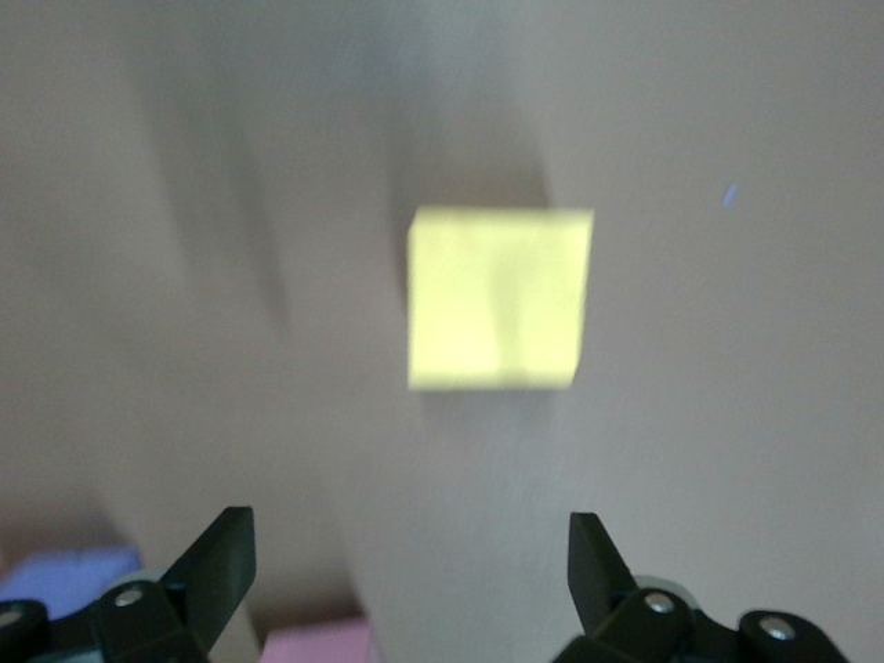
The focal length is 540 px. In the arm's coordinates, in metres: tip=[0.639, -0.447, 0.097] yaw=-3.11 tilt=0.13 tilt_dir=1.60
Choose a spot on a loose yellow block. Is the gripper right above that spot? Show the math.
Loose yellow block: pixel (500, 299)
Spot straight below the gripper: (425, 419)
Gap right in the picture ≈ 0.031 m
Gap up in the picture ≈ 0.068 m
Picture right, in the arm's axes = (cos(yaw), sin(yaw)) = (cos(-3.11), sin(-3.11)) = (-1.000, -0.032)
Picture up, in the arm's axes = (-sin(yaw), cos(yaw)) = (0.032, -1.000)
Move = gap right × picture right + gap up × picture up = 0.031 × (-1.000, -0.032) + 0.068 × (0.032, -1.000) = (-0.029, -0.069) m
Goal = tip + move = (0.639, -0.447) + (-0.029, -0.069) = (0.610, -0.516) m
Length of the move = √((-0.029)² + (-0.069)²) = 0.075 m
Lined up (within 0.02 m)? 0.075 ≥ 0.02, so no
